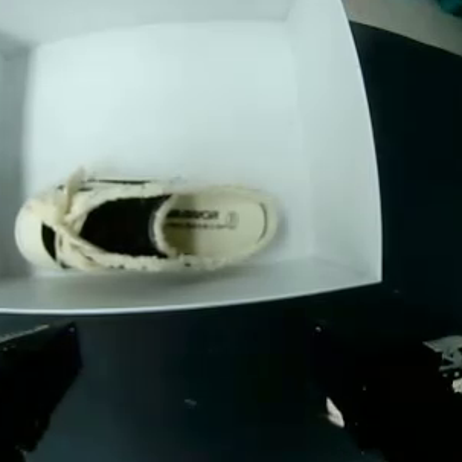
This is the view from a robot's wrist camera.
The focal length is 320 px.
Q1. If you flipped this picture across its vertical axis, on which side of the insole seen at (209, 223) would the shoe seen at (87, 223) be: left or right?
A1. Right

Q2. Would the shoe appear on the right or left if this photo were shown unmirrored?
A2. Left

